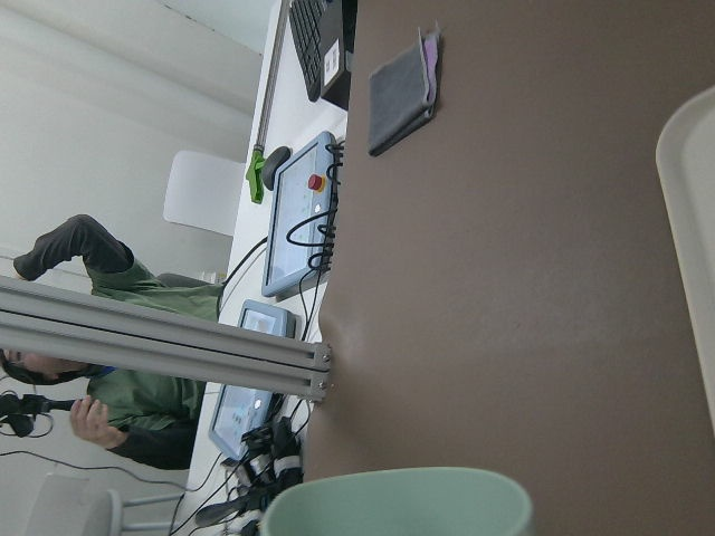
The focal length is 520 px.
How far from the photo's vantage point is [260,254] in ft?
3.981

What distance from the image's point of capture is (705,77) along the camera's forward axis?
0.356 meters

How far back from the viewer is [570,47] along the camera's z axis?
464 millimetres

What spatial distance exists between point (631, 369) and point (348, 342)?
346 mm

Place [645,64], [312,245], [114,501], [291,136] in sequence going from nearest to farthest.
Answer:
[645,64] → [312,245] → [291,136] → [114,501]

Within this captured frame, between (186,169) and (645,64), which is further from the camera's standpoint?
(186,169)

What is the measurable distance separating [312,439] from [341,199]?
32.7cm

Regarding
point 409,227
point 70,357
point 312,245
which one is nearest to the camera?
point 70,357

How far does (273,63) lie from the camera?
1.471m

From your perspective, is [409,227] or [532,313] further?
[409,227]

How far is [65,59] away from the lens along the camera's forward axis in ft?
7.142

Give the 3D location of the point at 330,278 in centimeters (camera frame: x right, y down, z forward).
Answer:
(-3.8, 1.0, 70.7)

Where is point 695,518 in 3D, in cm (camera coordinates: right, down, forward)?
(19.3, 14.2, 29.4)

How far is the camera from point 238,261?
1.330m

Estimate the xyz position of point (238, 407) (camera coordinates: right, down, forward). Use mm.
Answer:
(-238, 271, 1035)

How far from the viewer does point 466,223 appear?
515 mm

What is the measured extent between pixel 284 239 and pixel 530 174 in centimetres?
65.5

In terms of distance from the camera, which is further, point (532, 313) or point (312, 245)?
point (312, 245)

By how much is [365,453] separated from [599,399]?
269 mm

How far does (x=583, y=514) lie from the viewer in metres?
0.347

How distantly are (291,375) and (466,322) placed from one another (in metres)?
0.238

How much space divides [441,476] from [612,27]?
1.291 feet

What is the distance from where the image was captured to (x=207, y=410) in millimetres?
1279
